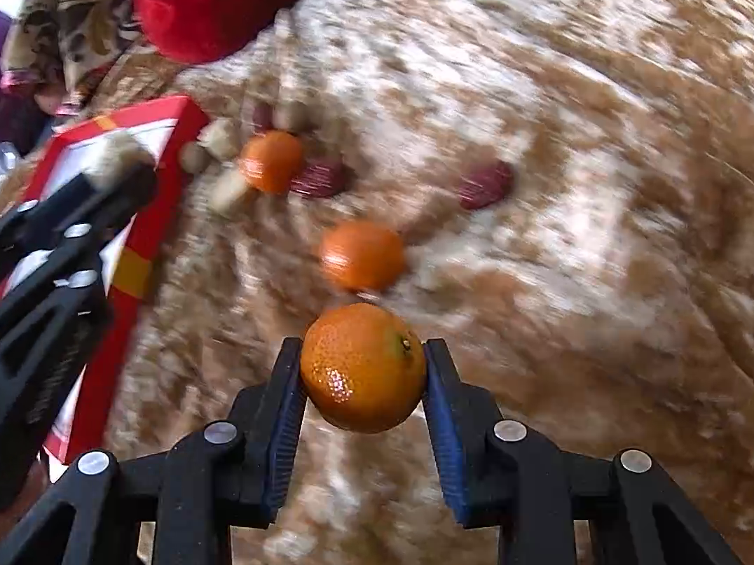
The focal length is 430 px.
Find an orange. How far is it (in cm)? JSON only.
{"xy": [363, 370], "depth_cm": 9.6}
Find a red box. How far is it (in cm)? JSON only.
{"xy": [183, 113], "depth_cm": 26.8}
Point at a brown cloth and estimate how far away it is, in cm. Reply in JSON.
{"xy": [690, 224], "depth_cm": 13.2}
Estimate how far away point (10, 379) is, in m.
0.079
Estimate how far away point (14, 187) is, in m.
0.386
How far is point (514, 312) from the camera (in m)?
0.153
